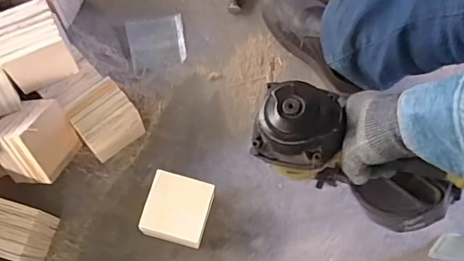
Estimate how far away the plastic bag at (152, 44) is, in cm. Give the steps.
Endpoints: (129, 48), (185, 39)
True size ≈ 10.4 cm
Size in the image = √((185 - 129)² + (48 - 39)²) = 57 px
Focal length ≈ 470 px
Depth = focal length × true size / size in the image = 470 × 10.4 / 57 = 85.8 cm
